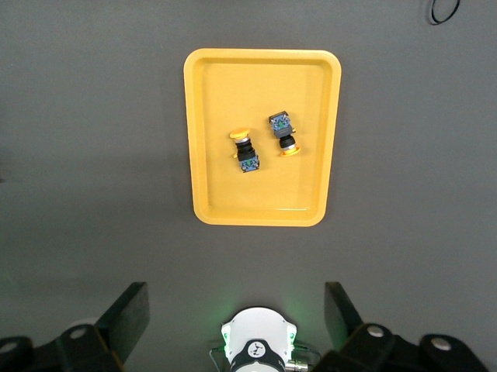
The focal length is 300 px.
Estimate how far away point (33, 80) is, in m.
0.552
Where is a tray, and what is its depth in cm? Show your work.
Pixel: (210, 194)
Edge pixels: (258, 225), (263, 50)
Size in the image = sqrt((263 - 258)^2 + (225 - 50)^2) = 175 px
True size ≈ 33.3 cm
Depth = focal length * true size / size in the image = 300 * 33.3 / 175 = 57.1 cm
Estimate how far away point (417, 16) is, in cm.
49.2
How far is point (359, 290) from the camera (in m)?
0.716
